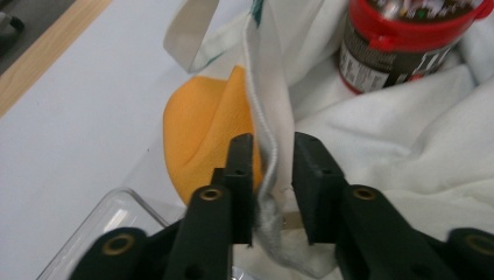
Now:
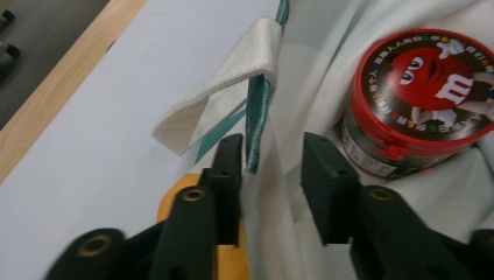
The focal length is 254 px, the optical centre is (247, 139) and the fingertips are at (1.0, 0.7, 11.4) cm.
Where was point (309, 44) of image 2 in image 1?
out of view
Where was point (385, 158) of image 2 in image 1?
[377, 59]
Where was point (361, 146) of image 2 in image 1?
[357, 55]
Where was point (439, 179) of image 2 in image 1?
[426, 86]
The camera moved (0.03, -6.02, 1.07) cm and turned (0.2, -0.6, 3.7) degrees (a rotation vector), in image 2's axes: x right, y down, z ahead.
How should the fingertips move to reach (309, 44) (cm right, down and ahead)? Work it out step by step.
In image 1: out of view, so can't triangulate
Depth ≈ 16.4 cm
Right of the camera = (x − centre x) × depth / focal length = (309 − 247) × 16.4 / 254 = 4.0 cm
Down from the camera = (y − centre y) × depth / focal length = (44 − 139) × 16.4 / 254 = -6.1 cm
Offset = (right, down, depth) − fingertips = (4.0, -6.1, 16.4) − (1.0, 0.7, 11.4) = (3.0, -6.8, 5.0) cm
Between the fingers? no
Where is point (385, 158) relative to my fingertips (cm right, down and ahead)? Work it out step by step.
In image 1: (377, 59)
Lens distortion: small
Corrected for the turn = (377, 59) rotated by (-0.2, 0.6, -3.7) degrees = (375, 51)
Disparity in y = 51 − 158 = -107 px
Pixels from centre = 51 − 139 = -88 px
Depth = (focal length × move down − pixels from centre × move ahead) / disparity = (254 × (-6.02) − (-88) × 1.07) / (-107) = (-1529.08 − (-94.16)) / (-107) = -1434.92 / (-107) = 13.4 cm
Right of the camera = (x − centre x) × depth / focal length = (385 − 247) × 13.4 / 254 = 7.3 cm
Down from the camera = (y − centre y) × depth / focal length = (158 − 139) × 13.4 / 254 = 1.0 cm
Offset = (right, down, depth) − fingertips = (7.3, 1.0, 13.4) − (1.0, 0.7, 11.4) = (6.3, 0.3, 2.0) cm
Between the fingers? no
